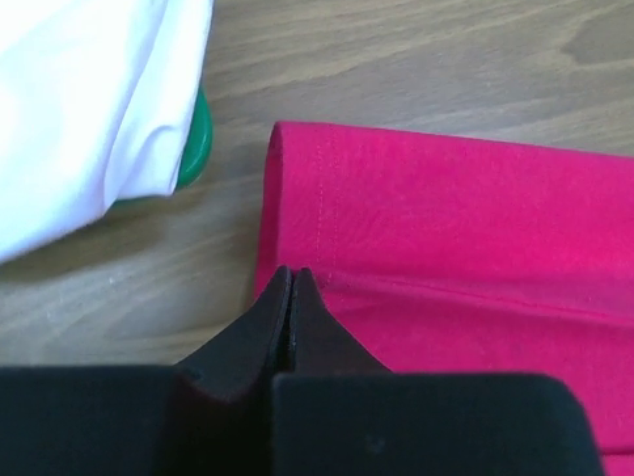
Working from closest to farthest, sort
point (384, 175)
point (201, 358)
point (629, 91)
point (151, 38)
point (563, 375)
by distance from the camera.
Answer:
point (201, 358) < point (151, 38) < point (384, 175) < point (563, 375) < point (629, 91)

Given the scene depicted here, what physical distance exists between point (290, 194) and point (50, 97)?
90mm

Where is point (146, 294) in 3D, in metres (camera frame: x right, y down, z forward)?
(-0.068, 0.022, 0.204)

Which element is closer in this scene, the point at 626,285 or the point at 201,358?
the point at 201,358

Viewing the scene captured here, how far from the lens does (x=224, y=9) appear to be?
0.215 m

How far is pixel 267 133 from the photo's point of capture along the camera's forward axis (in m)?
0.217

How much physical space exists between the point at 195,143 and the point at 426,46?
0.136m

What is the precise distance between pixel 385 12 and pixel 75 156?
0.171 metres

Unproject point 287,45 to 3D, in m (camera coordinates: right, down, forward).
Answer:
(-0.013, -0.084, 0.220)

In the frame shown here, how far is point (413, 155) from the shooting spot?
7.53 inches

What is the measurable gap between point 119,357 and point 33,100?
11.7 centimetres

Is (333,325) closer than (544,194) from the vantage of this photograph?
Yes

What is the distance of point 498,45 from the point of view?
0.792 ft

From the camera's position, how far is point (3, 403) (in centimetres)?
3.3

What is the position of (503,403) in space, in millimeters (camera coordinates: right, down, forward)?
(12, 10, 32)

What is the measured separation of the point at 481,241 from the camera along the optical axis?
20.5 cm

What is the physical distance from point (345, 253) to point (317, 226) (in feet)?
0.050

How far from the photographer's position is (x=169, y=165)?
0.134 m

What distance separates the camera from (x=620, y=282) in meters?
0.231

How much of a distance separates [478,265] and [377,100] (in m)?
0.084

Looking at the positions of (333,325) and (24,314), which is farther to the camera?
(24,314)

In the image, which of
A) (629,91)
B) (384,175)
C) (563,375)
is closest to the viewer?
(384,175)

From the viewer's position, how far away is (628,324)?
237 mm
